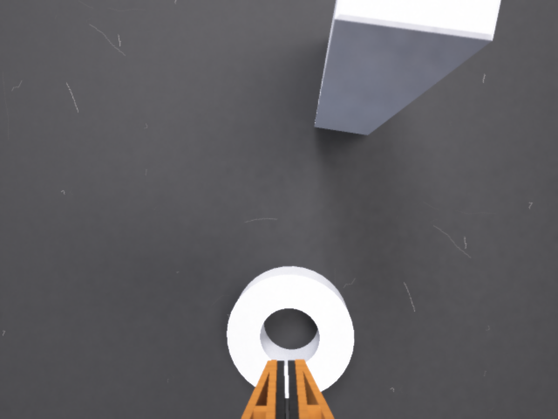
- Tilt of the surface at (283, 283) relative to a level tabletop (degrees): 0
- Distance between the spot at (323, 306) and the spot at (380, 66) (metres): 0.128
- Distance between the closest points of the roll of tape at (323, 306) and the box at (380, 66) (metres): 0.080
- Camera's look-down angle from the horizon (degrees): 84
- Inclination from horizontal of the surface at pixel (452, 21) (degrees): 0
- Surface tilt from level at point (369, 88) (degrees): 90
